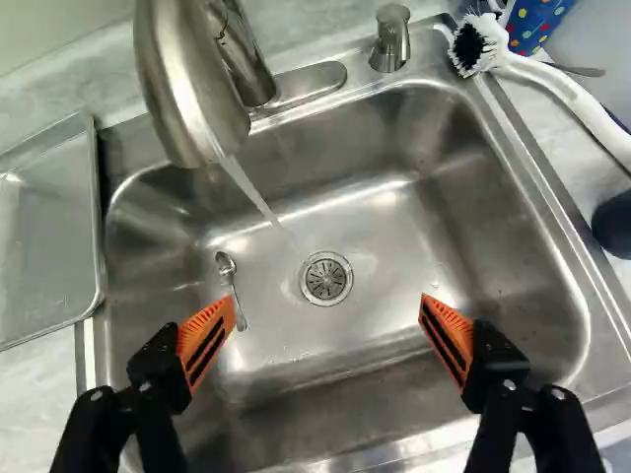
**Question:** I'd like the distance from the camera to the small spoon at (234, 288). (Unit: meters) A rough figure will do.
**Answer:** Maybe 0.50 m.

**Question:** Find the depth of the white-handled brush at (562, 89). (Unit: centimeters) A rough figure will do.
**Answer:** Somewhere near 28 cm.

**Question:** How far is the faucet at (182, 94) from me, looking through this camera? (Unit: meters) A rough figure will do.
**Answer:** 0.11 m from the camera.

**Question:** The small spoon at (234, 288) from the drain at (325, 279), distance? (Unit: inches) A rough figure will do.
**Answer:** Around 8 in, point to point.

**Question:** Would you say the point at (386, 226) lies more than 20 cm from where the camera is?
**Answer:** Yep

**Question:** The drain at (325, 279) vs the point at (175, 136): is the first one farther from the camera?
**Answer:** Yep

